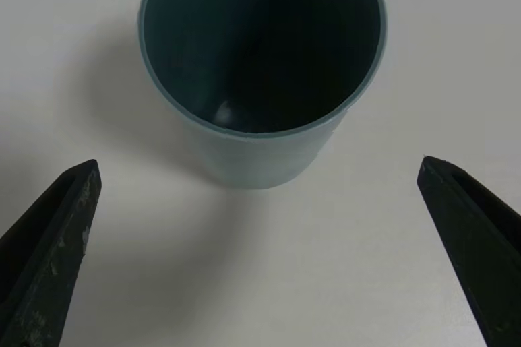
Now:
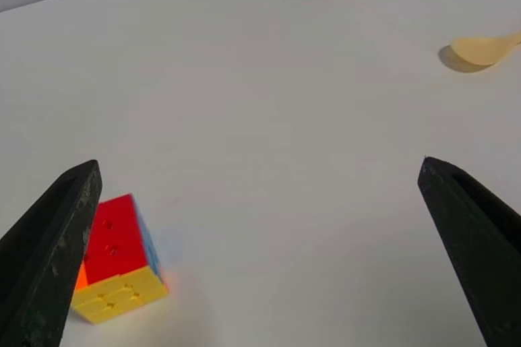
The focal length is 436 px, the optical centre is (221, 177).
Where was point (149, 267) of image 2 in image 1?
out of view
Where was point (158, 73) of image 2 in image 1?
[86, 118]
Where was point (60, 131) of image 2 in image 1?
out of view
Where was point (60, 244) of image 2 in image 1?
on the gripper
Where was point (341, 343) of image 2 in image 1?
out of view
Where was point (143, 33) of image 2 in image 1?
[57, 14]
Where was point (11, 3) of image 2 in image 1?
out of view
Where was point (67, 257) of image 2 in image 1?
on the gripper
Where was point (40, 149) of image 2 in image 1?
out of view
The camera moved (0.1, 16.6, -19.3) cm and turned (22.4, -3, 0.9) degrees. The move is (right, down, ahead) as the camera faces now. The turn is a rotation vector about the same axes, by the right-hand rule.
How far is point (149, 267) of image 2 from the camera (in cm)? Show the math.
In image 1: out of view, so can't triangulate
Estimated depth ≈ 25.7 cm
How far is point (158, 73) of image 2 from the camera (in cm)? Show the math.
In image 1: (86, 118)
Lens distortion: small
With the camera's turn undone = (86, 118) rotated by (-22.4, 3, -0.9) degrees = (108, 293)
Shift in y = 293 - 73 = 220 px
Pixels from centre = 293 - 177 = 116 px
Depth = (focal length * move down - pixels from centre * move ahead) / shift = (436 * 16.6 - 116 * (-19.3)) / 220 = (7237.6 - (-2238.8)) / 220 = 9476.4 / 220 = 43.1 cm
